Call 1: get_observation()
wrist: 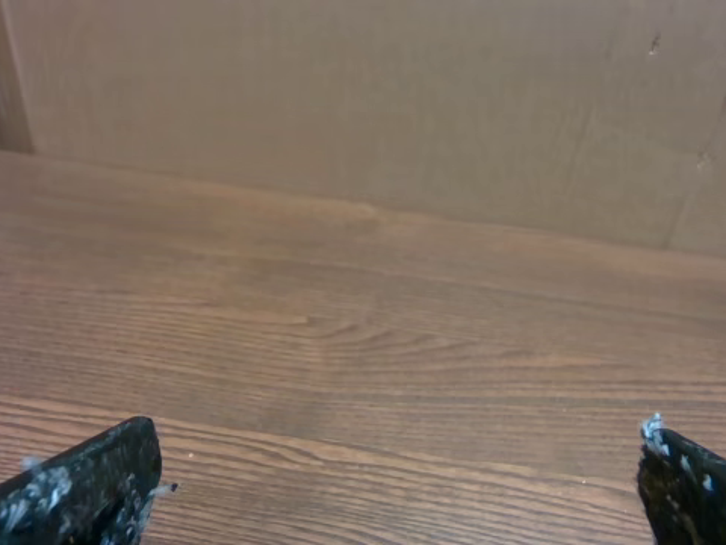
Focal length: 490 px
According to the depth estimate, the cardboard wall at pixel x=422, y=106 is fifty-seven centimetres from the camera.
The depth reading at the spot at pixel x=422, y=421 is thirty-two centimetres.
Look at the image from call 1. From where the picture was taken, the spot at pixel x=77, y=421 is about thirty-one centimetres away.
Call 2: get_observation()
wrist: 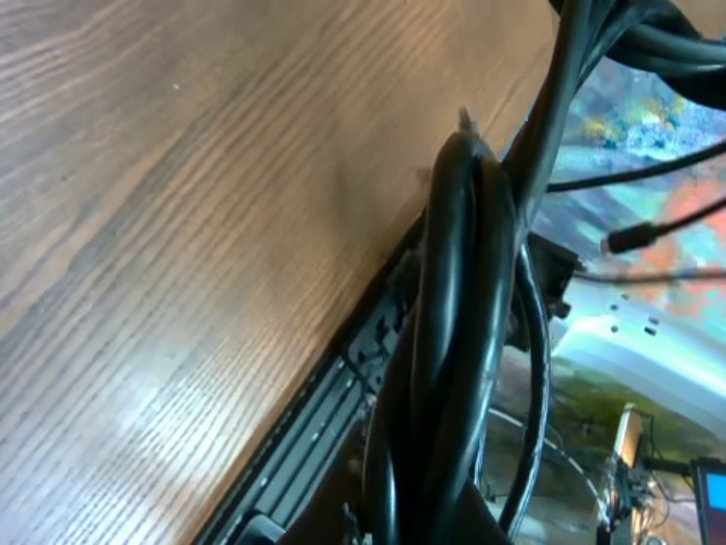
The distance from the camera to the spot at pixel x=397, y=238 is forty-nine centimetres.
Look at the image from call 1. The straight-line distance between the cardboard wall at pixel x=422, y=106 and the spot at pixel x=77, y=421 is forty-five centimetres.
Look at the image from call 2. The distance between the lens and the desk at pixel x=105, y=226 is twenty-nine centimetres.
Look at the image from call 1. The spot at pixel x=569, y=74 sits fifty-two centimetres from the camera.
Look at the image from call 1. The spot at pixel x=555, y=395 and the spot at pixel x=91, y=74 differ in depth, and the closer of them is the spot at pixel x=555, y=395.
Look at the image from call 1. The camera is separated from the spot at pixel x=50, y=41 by sixty centimetres.
